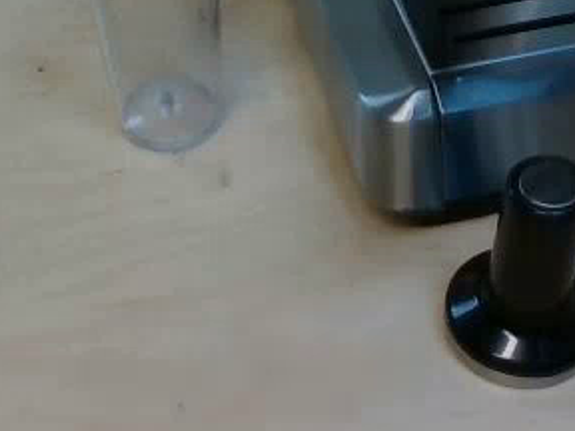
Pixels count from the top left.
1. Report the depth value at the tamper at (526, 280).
361 mm from the camera.
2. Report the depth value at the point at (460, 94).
389 mm from the camera.
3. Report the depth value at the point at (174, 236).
424 mm from the camera.
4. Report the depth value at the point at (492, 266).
375 mm from the camera.
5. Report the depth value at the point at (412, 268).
413 mm from the camera.
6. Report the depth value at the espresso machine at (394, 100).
391 mm from the camera.
